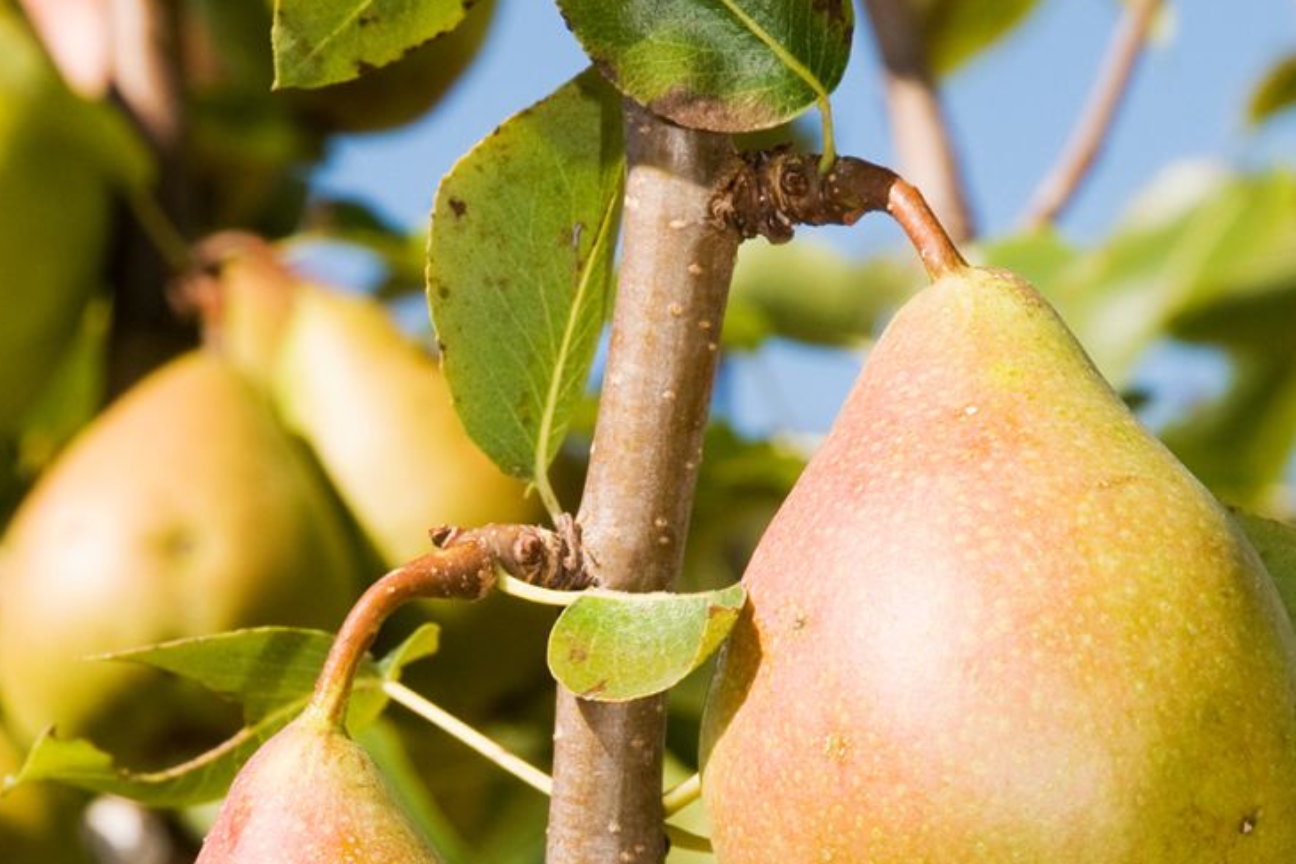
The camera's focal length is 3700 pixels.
Next: overall length of the pear leaf at (230, 674).
[A] 5.6 centimeters
[B] 2.9 centimeters
A
Next: overall length of the green leaf at (527, 269).
[A] 6.7 centimeters
[B] 4.7 centimeters
B
Work out how far the green leaf at (527, 269) is from the camera's viewpoint.
[A] 27.9 centimeters
[B] 44.8 centimeters
B
what's the real distance the green leaf at (527, 269) to the pear leaf at (230, 674)
[A] 3.7 centimeters
[B] 6.1 centimeters
B
The pear leaf at (230, 674) — depth?
[A] 26.2 centimeters
[B] 15.3 centimeters
[C] 9.0 centimeters
[D] 44.7 centimeters
D
